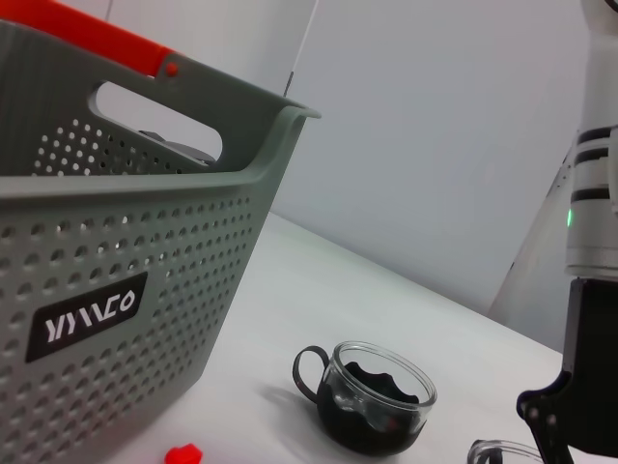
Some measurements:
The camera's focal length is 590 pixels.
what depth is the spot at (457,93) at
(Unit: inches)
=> 31.7 inches
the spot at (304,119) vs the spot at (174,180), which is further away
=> the spot at (304,119)
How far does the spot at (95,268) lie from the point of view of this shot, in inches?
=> 8.3 inches
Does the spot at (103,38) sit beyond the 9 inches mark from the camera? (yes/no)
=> yes
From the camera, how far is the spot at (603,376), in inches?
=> 9.3 inches
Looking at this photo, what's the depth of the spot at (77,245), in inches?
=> 7.7 inches
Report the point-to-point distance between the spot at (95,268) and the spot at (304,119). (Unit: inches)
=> 6.1 inches
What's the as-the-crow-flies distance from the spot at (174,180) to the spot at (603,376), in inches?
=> 7.3 inches
